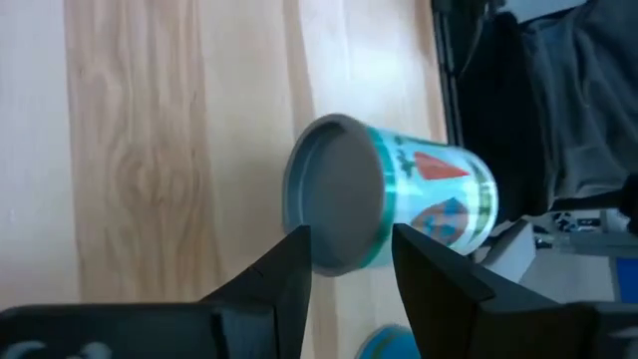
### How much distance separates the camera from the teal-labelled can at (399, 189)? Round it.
0.11 metres

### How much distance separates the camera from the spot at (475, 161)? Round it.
0.14 metres

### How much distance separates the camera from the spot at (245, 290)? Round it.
0.06 metres

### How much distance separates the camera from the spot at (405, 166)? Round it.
0.11 metres

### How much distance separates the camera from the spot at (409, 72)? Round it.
0.22 metres

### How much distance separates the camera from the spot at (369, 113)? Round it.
0.19 metres

